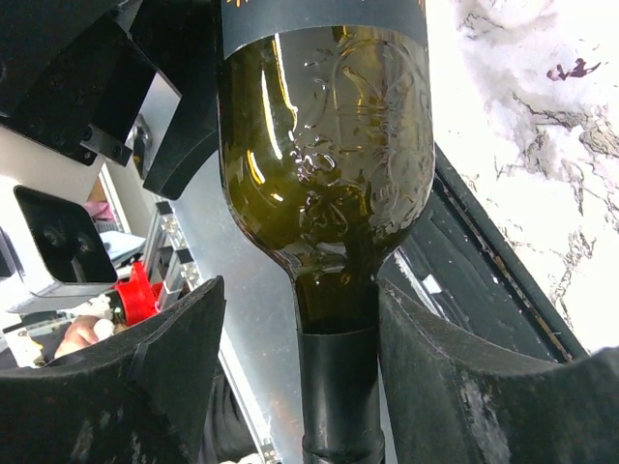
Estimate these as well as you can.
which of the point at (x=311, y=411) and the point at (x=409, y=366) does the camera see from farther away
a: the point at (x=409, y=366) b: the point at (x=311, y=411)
b: the point at (x=311, y=411)
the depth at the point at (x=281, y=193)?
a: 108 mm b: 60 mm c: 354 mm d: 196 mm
a: 108 mm
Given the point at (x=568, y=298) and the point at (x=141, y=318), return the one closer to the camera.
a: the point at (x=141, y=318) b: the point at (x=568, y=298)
b: the point at (x=568, y=298)
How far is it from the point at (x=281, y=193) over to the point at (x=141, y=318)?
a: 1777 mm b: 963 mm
b: 963 mm
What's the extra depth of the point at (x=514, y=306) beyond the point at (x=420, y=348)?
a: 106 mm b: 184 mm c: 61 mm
b: 184 mm
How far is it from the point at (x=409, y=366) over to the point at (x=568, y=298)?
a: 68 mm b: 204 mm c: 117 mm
b: 204 mm
